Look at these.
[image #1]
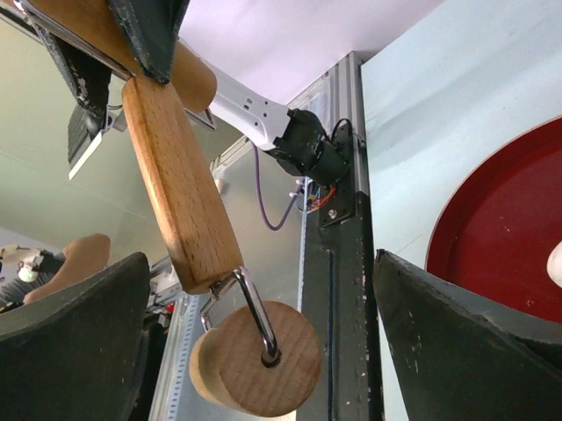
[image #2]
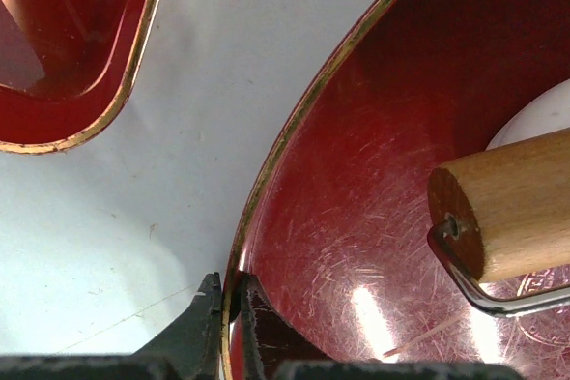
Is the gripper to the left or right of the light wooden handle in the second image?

left

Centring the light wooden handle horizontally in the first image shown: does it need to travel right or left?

right

